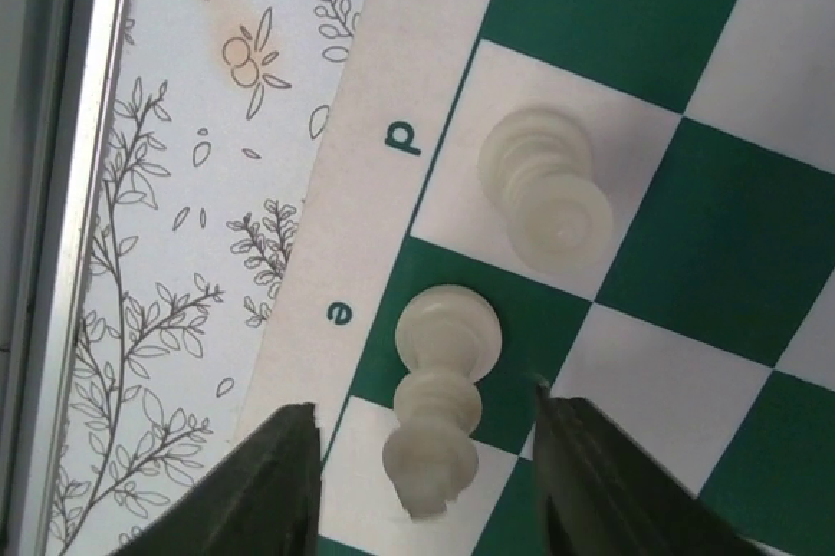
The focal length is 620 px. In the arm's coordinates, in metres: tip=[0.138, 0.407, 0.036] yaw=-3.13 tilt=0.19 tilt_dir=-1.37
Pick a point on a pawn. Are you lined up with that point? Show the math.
Pawn: at (447, 332)
Going straight down, the gripper lands at: (439, 436)
Gap right in the image ≈ 0.001 m
Gap up in the image ≈ 0.011 m
Image right, in the arm's axes = (cos(yaw), sin(yaw)) = (cos(-3.13), sin(-3.13)) = (-1.000, -0.012)
Image up, in the arm's axes = (-sin(yaw), cos(yaw)) = (0.012, -1.000)
Move = gap right × image right + gap up × image up = 0.001 × (-1.000, -0.012) + 0.011 × (0.012, -1.000) = (-0.001, -0.011) m
Goal = tip + move = (0.138, 0.407) + (-0.001, -0.011) = (0.137, 0.396) m
Distance to move = √((-0.001)² + (-0.011)²) = 0.011 m
Lined up (within 0.02 m)? 0.011 < 0.02, so yes
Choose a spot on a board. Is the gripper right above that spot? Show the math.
Board: at (765, 17)
Going straight down, the gripper lands at: (439, 436)
Gap right in the image ≈ 0.053 m
Gap up in the image ≈ 0.062 m
Image right, in the arm's axes = (cos(yaw), sin(yaw)) = (cos(-3.13), sin(-3.13)) = (-1.000, -0.012)
Image up, in the arm's axes = (-sin(yaw), cos(yaw)) = (0.012, -1.000)
Move = gap right × image right + gap up × image up = 0.053 × (-1.000, -0.012) + 0.062 × (0.012, -1.000) = (-0.052, -0.063) m
Goal = tip + move = (0.138, 0.407) + (-0.052, -0.063) = (0.086, 0.344) m
Distance to move = √((-0.052)² + (-0.063)²) = 0.082 m
Lined up (within 0.02 m)? 0.082 ≥ 0.02, so no
